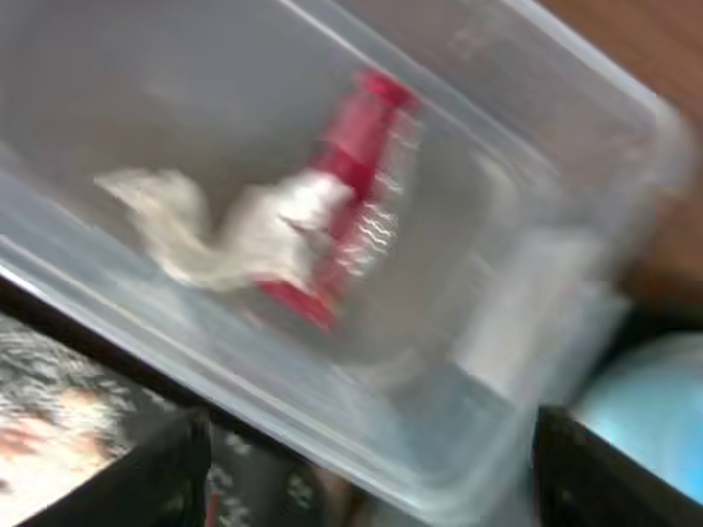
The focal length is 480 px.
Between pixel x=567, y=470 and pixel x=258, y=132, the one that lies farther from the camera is pixel x=258, y=132.
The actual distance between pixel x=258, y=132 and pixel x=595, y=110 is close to 172 millimeters.
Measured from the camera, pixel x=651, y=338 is 287 millimeters away.
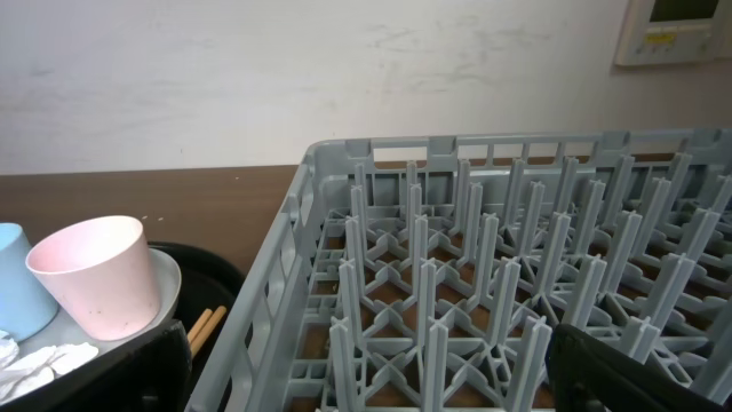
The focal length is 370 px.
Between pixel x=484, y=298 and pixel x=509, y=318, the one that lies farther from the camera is pixel x=484, y=298.
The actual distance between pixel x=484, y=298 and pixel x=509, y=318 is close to 58 millimeters.
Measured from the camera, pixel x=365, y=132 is 605 millimeters away.
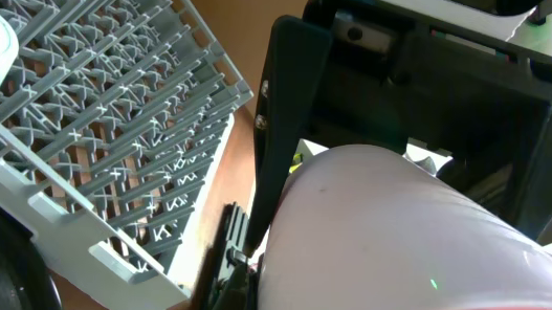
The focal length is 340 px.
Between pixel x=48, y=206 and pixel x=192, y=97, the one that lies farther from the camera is pixel x=192, y=97.
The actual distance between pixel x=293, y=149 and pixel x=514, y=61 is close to 89 millimeters.
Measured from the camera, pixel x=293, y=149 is 114 millimeters away.
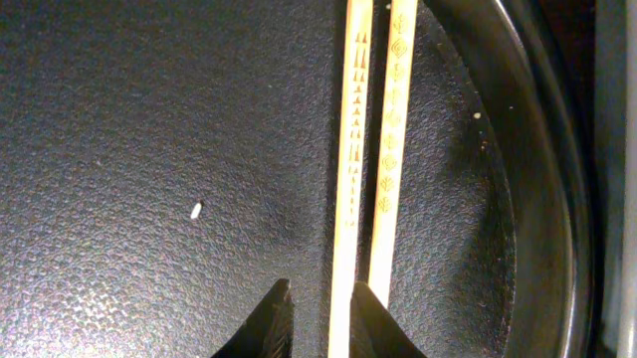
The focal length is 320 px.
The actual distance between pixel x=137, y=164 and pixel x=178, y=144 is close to 18 millimeters.
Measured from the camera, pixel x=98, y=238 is 124 millimeters away.
